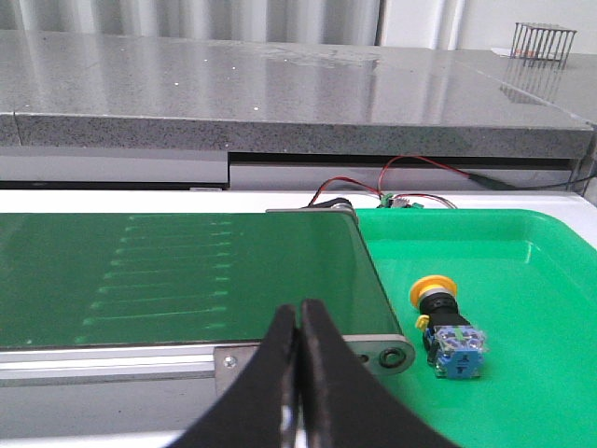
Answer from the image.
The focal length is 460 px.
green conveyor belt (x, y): <178, 281>
